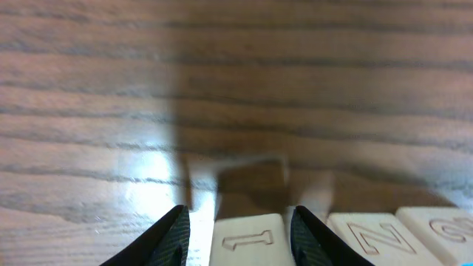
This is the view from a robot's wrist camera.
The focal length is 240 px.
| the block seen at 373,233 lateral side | Right |
